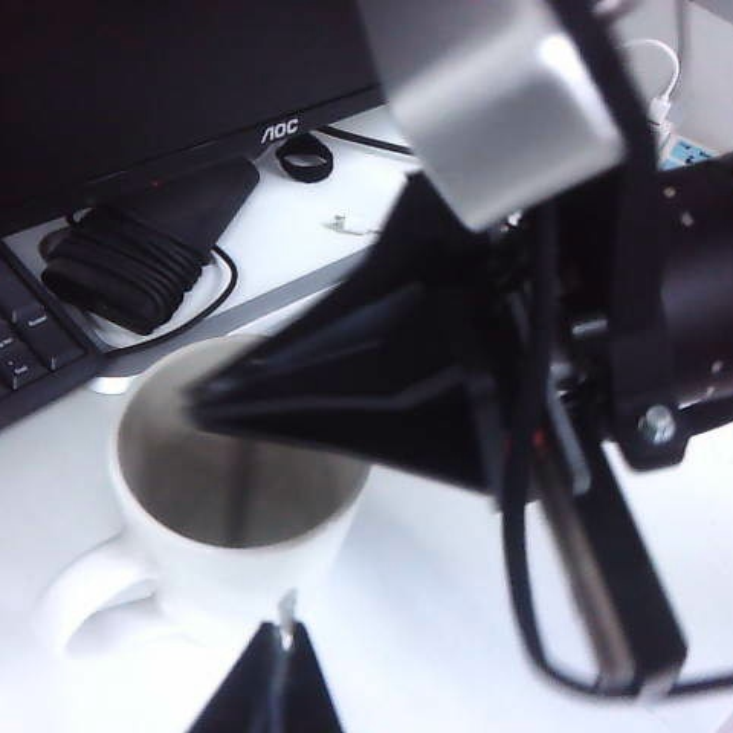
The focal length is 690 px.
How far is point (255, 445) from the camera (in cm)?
27.3
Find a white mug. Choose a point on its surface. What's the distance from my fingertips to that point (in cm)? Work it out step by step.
Where the fingertips would meet: at (285, 646), depth ~ 9.5 cm
White mug: at (234, 500), depth ~ 28.1 cm
Ahead = object depth - fingertip depth = 28.1 - 9.5 = 18.6 cm
Right of the fingertips ~ -3.9 cm
Down from the fingertips ~ 1.5 cm
Straight-line distance = sqrt(ahead**2 + right**2 + down**2) = sqrt(18.6**2 + (-3.9)**2 + 1.5**2) = 19.1 cm
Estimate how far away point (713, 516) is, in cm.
37.6
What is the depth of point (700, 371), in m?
0.153
